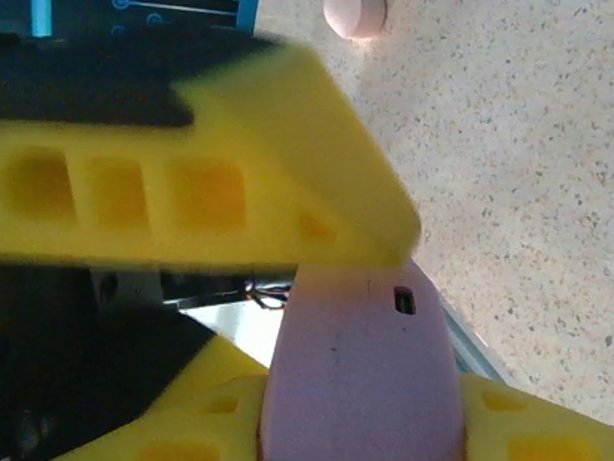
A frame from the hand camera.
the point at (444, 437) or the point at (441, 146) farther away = the point at (441, 146)
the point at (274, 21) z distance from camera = 58.6 centimeters
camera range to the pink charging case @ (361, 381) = 7.8 centimeters
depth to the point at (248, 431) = 7.7 centimeters
